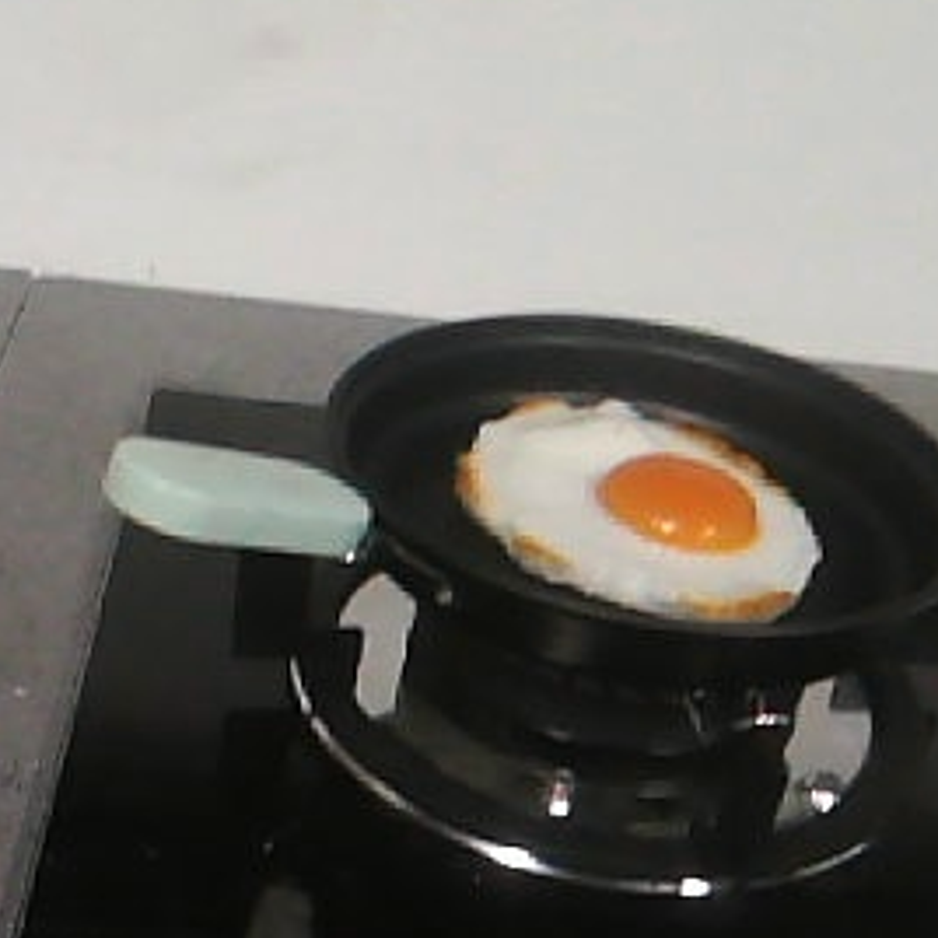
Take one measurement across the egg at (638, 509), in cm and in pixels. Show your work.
Actual span ≈ 9.5 cm
Edges: (469, 448), (811, 573)
Span in pixels = √((811 − 469)² + (573 − 448)²) = 364 px
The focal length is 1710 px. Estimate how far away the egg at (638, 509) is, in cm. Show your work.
Depth = focal length × actual span / span in pixels = 1710 × 9.5 / 364 = 44.6 cm
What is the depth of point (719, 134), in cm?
66.9
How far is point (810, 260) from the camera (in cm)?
69.7
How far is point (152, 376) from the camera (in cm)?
64.9
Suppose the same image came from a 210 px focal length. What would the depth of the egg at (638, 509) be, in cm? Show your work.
Depth = focal length × actual span / span in pixels = 210 × 9.5 / 364 = 5.5 cm
